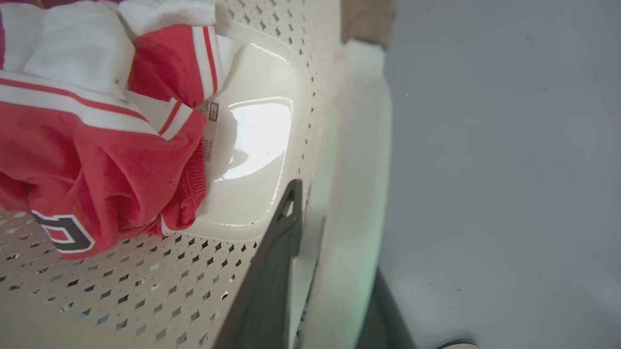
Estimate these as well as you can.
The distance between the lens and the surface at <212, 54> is 200 mm.
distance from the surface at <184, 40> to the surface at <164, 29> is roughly 16 mm
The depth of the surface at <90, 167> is 139 mm.
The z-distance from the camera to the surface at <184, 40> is 187 mm.
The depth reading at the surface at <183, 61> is 192 mm.
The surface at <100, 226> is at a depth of 152 mm.
